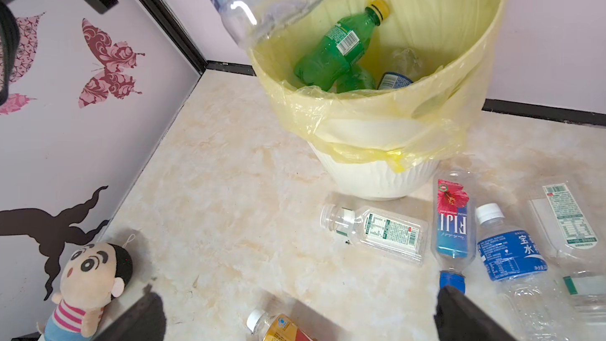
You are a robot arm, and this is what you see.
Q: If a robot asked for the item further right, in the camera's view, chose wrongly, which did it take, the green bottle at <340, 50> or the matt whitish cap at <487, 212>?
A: the green bottle
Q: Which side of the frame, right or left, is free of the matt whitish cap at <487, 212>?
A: left
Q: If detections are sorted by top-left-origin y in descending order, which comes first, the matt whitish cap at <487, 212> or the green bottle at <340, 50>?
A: the matt whitish cap
